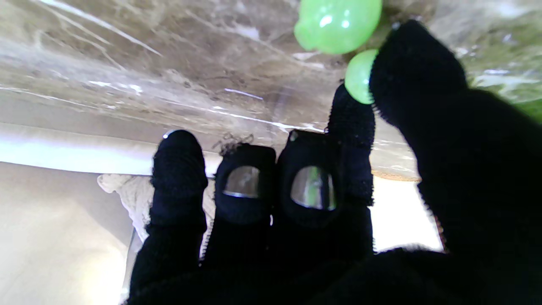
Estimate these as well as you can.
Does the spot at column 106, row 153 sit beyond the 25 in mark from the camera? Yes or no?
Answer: No
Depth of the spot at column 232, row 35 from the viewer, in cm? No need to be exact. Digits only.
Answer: 10
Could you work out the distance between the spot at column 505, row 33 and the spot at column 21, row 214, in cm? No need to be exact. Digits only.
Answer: 44
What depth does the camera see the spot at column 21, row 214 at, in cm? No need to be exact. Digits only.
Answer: 27
